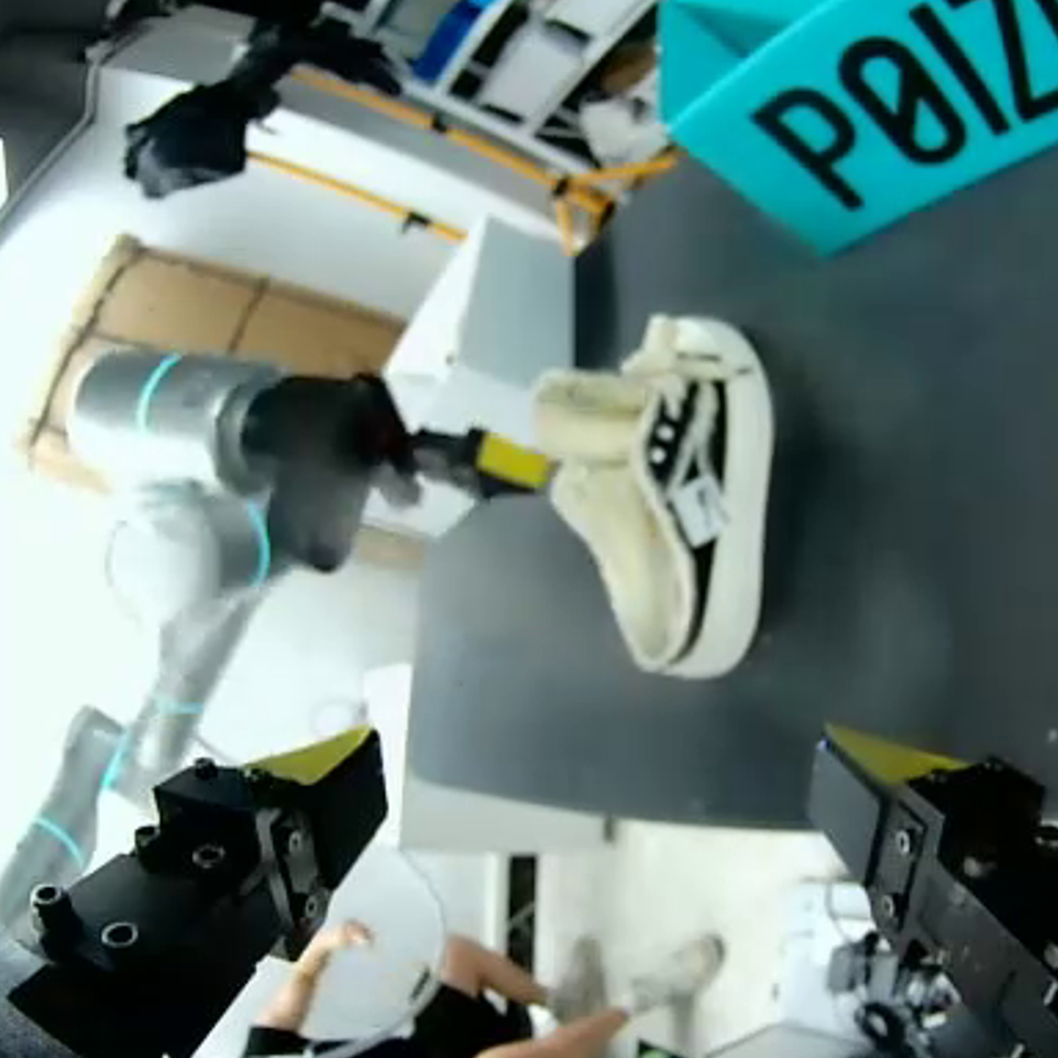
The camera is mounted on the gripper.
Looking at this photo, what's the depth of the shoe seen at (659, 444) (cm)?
33.1 centimeters
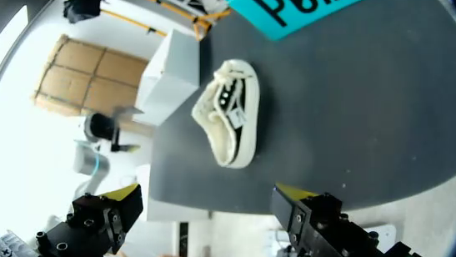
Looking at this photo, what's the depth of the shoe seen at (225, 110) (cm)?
33.2 centimeters
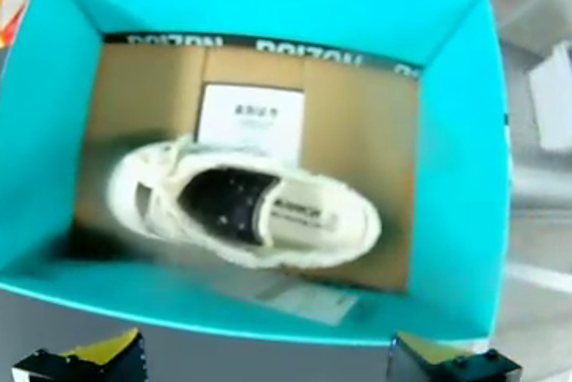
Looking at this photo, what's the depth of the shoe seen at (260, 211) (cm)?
28.2 centimeters
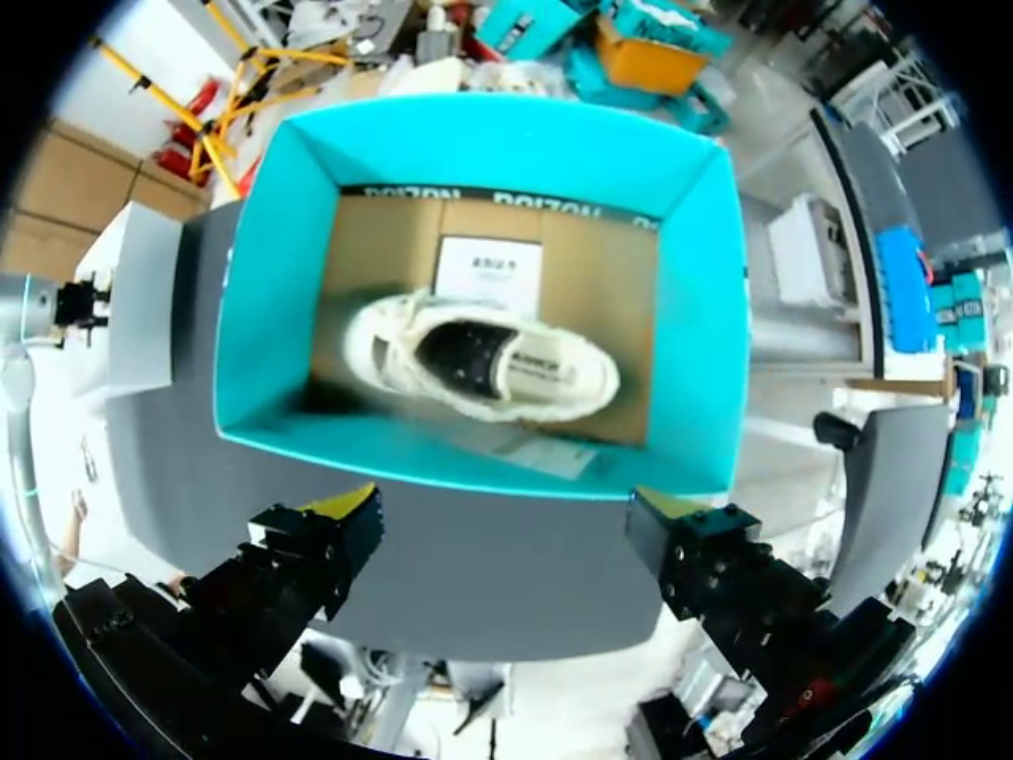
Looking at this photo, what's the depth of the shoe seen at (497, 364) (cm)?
28.3 centimeters
